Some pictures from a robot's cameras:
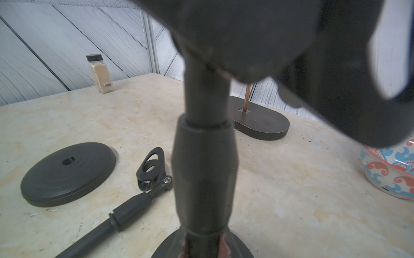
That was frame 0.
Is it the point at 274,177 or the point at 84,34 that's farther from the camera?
point at 84,34
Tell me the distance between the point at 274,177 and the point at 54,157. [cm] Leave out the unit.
35.2
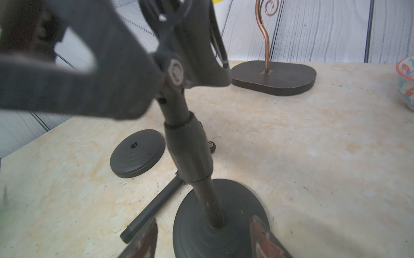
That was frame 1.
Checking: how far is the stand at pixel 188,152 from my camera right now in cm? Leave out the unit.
7.9
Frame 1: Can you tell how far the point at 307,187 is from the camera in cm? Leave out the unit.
18.3
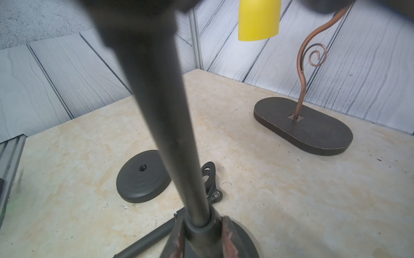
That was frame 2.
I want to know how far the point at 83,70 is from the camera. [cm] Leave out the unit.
49.2
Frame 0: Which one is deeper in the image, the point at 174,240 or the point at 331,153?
point at 331,153
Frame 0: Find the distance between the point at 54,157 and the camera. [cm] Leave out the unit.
23.0
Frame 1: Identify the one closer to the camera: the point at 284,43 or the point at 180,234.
point at 180,234
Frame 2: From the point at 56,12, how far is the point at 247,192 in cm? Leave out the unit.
66.6
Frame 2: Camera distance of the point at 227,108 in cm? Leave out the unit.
44.4
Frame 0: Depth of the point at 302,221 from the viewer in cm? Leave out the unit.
17.7
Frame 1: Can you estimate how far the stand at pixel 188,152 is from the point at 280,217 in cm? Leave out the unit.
15.3
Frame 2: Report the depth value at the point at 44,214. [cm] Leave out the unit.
26.4
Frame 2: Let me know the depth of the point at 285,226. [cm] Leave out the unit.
20.6
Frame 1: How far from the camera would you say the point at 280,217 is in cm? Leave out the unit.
16.8
